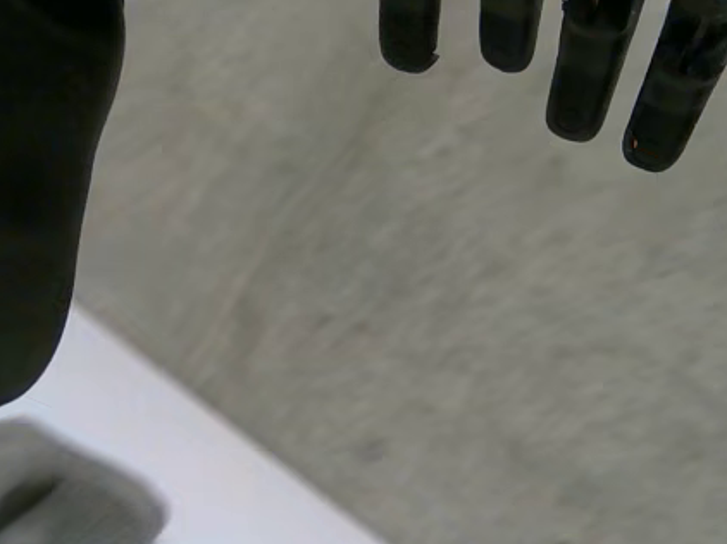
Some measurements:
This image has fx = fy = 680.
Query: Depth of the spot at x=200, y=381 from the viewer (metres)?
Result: 0.724 metres
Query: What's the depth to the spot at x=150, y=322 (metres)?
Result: 0.739 metres
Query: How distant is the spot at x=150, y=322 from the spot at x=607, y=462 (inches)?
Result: 19.2 inches
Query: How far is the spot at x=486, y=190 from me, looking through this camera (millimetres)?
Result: 644 millimetres
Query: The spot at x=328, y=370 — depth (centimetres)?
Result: 68.6 centimetres
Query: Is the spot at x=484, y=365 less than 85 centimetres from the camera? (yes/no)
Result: yes
